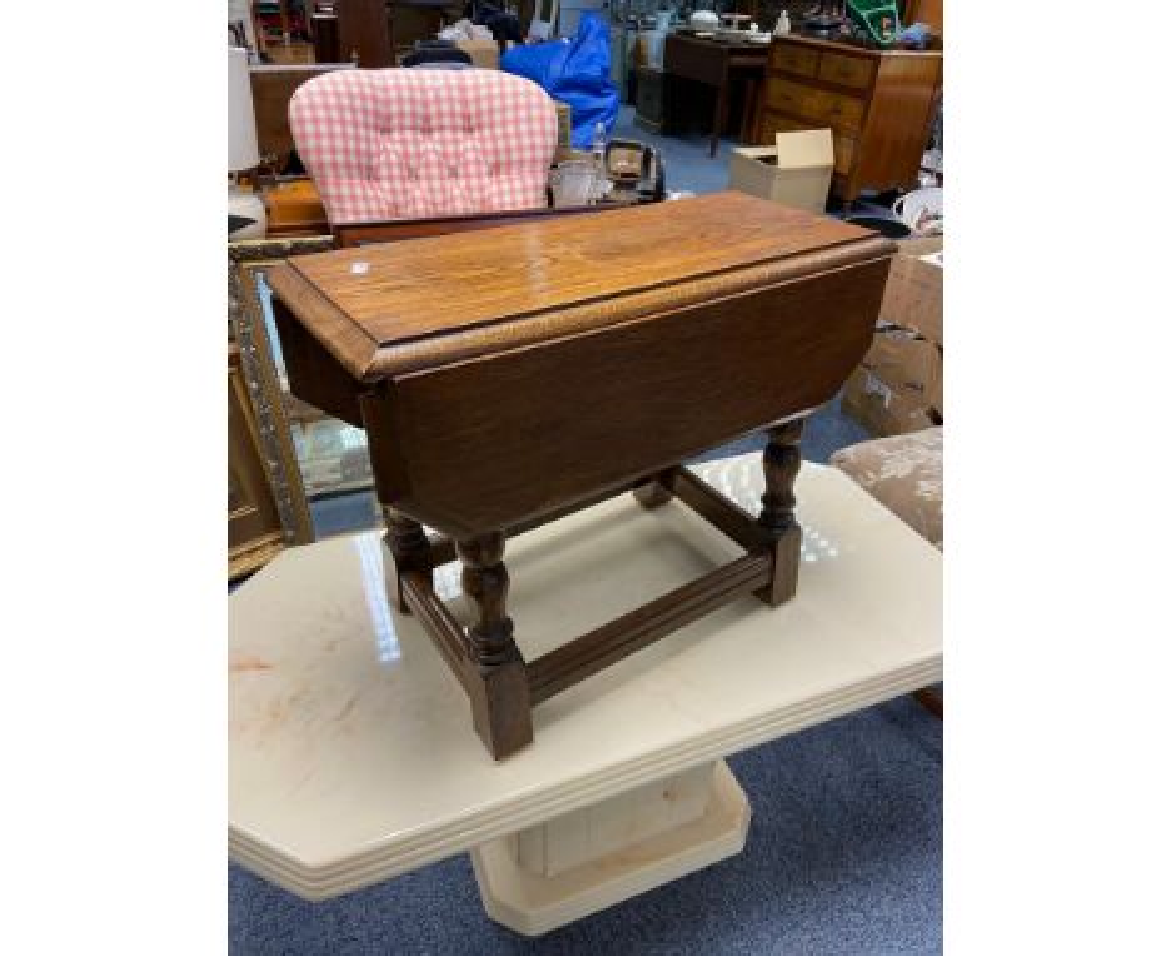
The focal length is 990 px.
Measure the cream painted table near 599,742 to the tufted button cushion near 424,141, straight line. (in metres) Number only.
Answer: 1.19
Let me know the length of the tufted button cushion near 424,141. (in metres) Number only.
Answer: 0.47
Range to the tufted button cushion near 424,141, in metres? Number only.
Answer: 1.79
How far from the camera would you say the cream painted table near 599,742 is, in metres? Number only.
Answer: 1.08
